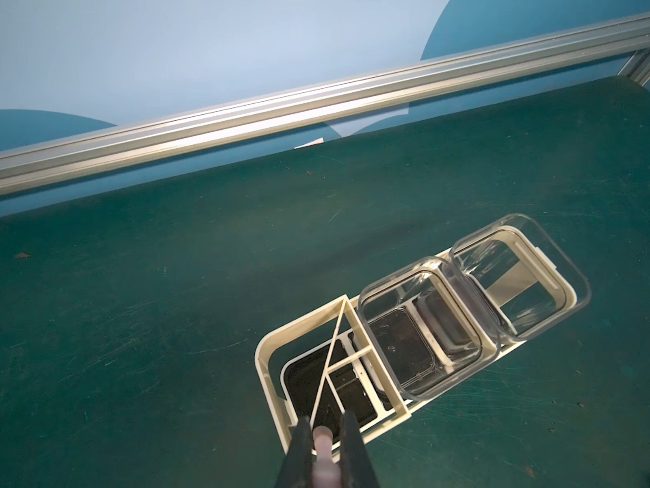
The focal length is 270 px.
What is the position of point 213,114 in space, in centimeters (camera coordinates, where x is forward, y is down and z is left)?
(33.1, -14.0, 13.1)

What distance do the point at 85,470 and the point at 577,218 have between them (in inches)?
22.84

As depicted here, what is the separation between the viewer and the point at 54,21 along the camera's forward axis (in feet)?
0.865

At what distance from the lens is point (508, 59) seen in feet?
1.222

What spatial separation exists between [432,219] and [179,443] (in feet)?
1.149

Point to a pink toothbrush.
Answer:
(323, 449)

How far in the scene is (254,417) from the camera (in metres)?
0.245

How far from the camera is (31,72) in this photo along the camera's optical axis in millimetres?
284

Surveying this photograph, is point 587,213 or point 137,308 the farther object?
point 587,213

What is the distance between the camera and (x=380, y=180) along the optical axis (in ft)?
1.244

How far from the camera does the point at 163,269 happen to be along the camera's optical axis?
0.324 meters

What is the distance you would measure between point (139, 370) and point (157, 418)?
0.050 metres

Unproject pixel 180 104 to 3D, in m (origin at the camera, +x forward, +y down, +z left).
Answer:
(0.347, -0.159, 0.178)

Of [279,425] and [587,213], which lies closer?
[279,425]

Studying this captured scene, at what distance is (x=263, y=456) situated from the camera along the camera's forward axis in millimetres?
230

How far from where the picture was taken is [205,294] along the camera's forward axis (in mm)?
306

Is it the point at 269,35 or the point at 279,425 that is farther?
the point at 269,35

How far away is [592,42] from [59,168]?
67.5cm
